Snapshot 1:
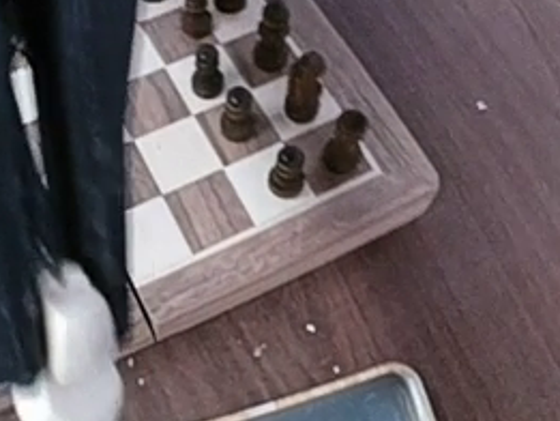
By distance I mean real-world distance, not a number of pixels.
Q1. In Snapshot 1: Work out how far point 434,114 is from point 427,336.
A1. 11.6 cm

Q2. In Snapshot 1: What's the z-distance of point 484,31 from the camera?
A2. 39.7 cm

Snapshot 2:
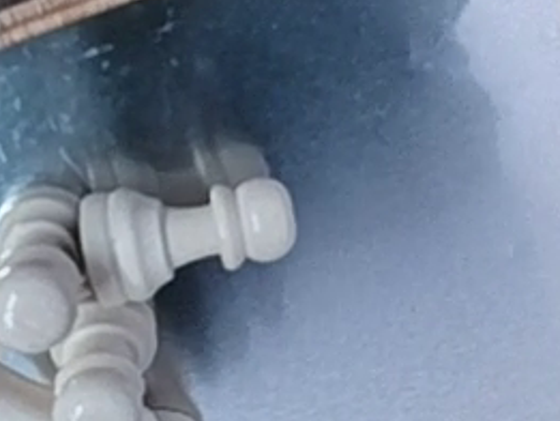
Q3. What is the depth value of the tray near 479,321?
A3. 12.6 cm

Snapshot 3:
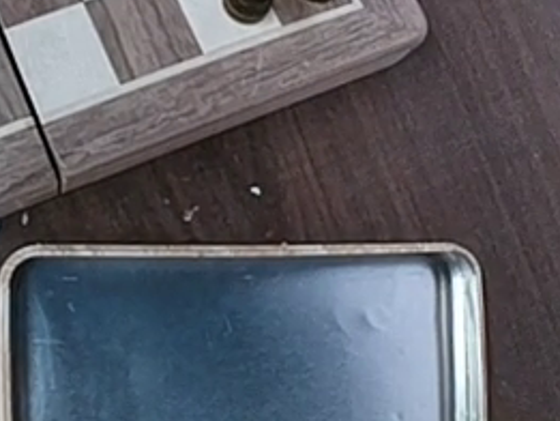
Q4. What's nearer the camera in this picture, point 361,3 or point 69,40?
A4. point 69,40

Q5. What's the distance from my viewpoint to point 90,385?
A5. 22.6 cm

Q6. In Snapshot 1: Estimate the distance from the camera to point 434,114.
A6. 37.1 cm

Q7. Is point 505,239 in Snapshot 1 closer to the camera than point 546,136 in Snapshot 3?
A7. no

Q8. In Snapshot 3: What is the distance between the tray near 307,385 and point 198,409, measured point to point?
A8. 3.9 cm

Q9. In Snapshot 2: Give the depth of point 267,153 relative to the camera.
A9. 10.6 cm

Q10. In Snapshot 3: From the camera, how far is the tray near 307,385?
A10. 24.9 cm

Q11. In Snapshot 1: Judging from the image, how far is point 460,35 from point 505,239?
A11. 12.1 cm

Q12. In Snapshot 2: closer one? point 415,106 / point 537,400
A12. point 415,106

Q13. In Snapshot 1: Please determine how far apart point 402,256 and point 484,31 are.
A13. 14.8 cm

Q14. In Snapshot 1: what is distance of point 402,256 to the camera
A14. 33.7 cm

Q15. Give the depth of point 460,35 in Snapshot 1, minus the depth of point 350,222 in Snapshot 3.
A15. 13.0 cm

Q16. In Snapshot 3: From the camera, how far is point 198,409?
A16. 23.6 cm

